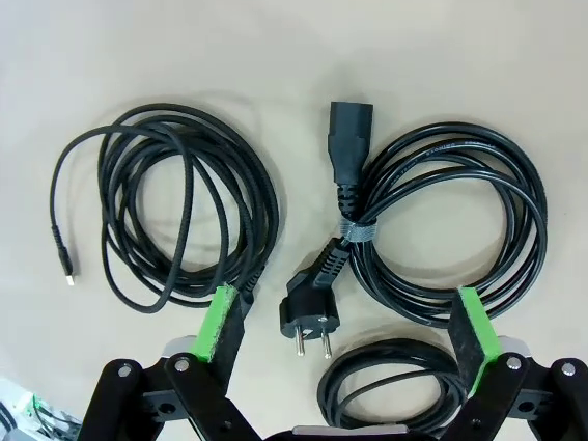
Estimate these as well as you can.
Input: How much jaw opening does the small plug at 351,118 require?
Output: 1.8 centimeters.
Input: What length does the small plug at 351,118 have?
Output: 6.2 centimeters.
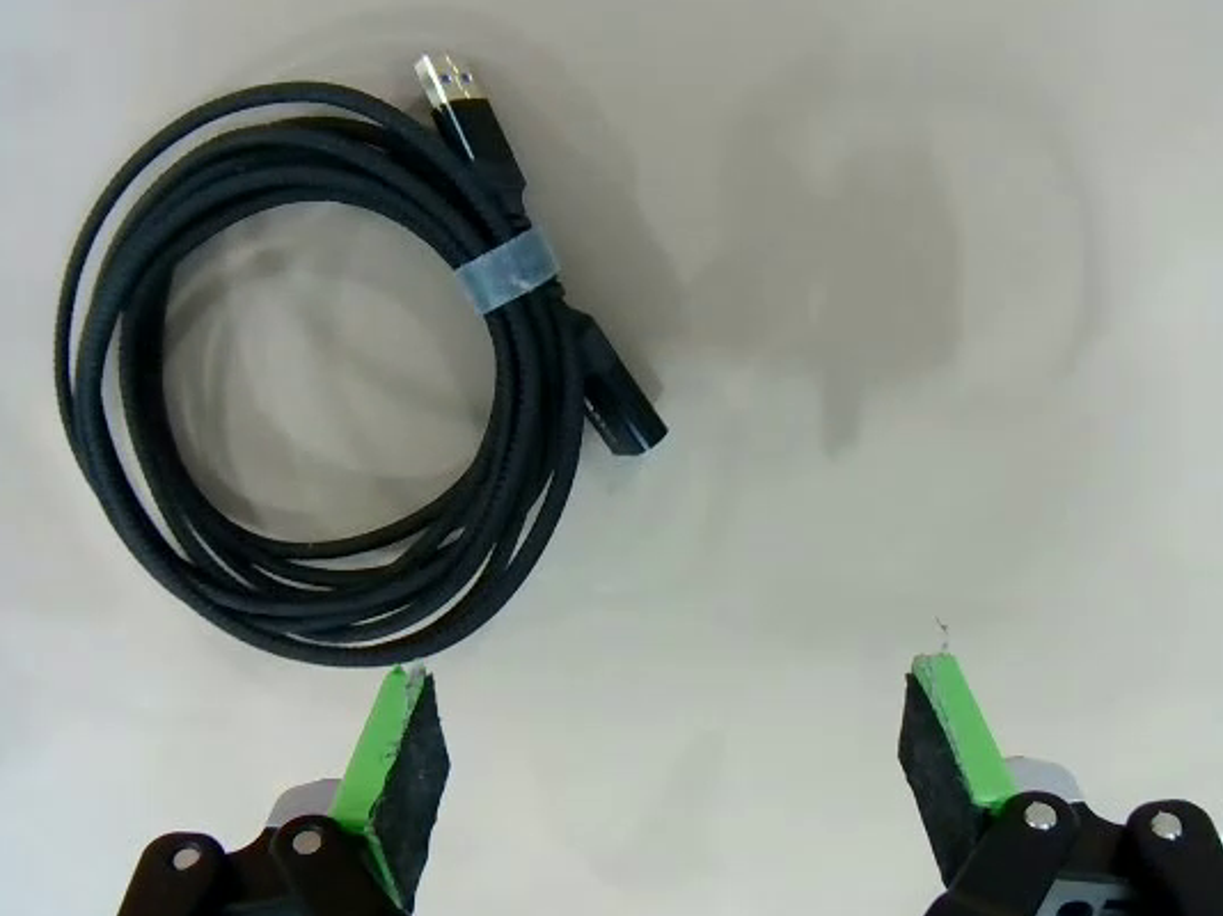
Input: How much jaw opening does the grey strap at 521,266 require?
Output: 1.1 centimeters.
Input: What length does the grey strap at 521,266 have?
Output: 1.8 centimeters.
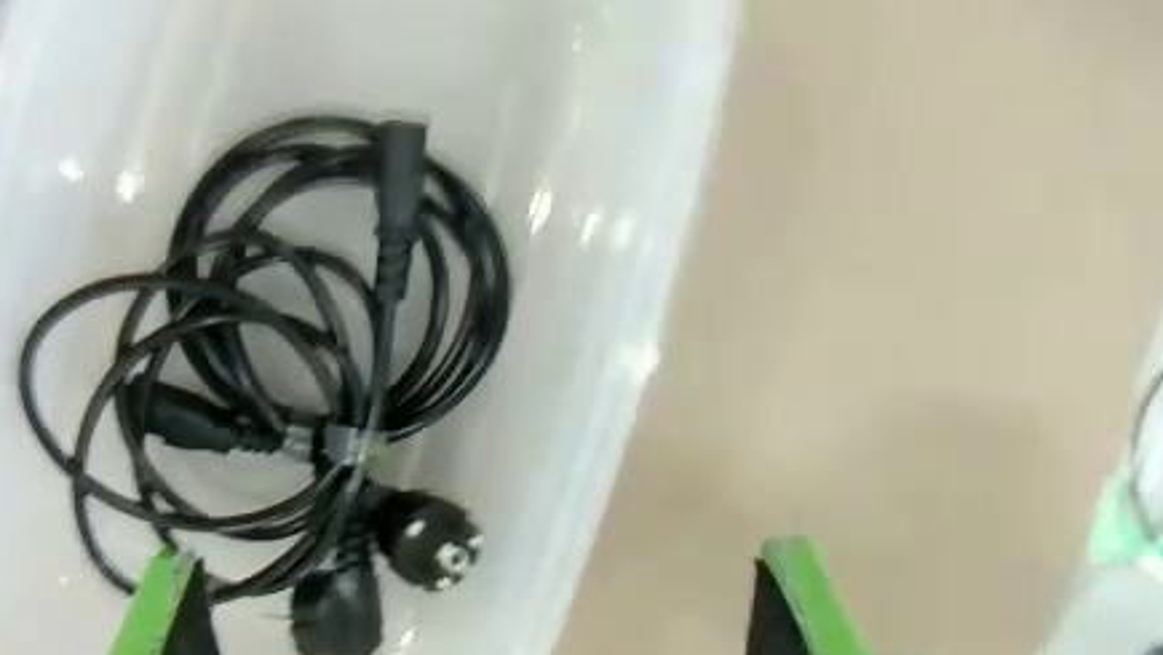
Input: How much jaw opening does the plug at 423,533 require?
Output: 4.5 centimeters.
